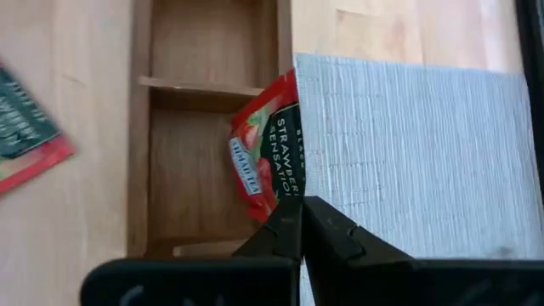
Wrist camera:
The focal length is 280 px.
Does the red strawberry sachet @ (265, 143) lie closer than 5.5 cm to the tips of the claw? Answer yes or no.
yes

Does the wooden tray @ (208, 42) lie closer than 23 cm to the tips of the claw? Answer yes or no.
yes

